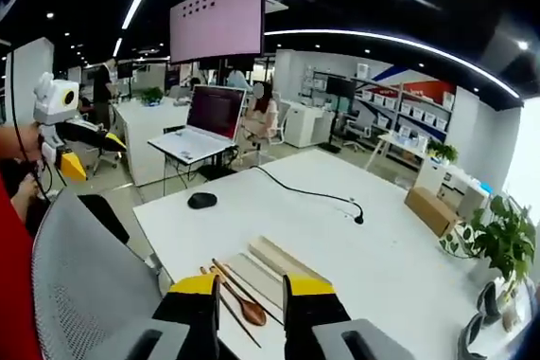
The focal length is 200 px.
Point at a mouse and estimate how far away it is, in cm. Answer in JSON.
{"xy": [200, 201], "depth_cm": 64.4}
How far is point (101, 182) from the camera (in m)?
2.066
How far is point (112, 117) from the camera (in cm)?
301.8
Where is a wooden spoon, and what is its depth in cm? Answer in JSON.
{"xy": [252, 313], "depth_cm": 34.3}
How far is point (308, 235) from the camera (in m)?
0.573
